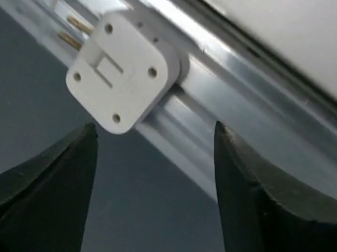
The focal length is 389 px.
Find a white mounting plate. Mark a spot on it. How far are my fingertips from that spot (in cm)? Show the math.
Where the fingertips would meet: at (153, 134), depth ≈ 14.9 cm
White mounting plate: at (120, 72), depth ≈ 22.4 cm
Ahead = object depth − fingertip depth = 22.4 − 14.9 = 7.5 cm
Right of the fingertips ≈ -2.2 cm
Down from the fingertips ≈ -2.7 cm
Straight-line distance = √(ahead² + right² + down²) = √(7.5² + (-2.2)² + (-2.7)²) = 8.3 cm
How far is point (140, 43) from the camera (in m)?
0.214
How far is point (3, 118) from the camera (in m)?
0.338
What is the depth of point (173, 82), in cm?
23.6
